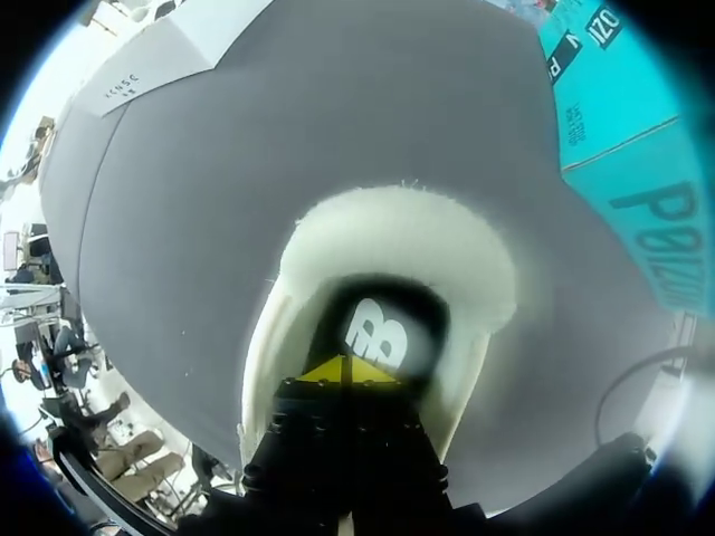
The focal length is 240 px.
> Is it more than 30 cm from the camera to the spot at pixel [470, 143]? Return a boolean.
False
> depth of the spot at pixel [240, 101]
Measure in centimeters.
14.8 cm.
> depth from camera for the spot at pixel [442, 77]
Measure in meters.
0.131 m.
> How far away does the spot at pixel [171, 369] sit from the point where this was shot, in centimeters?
16.7 cm.
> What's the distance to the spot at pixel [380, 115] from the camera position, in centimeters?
13.8 cm.
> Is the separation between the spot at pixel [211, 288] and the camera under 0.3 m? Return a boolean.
True
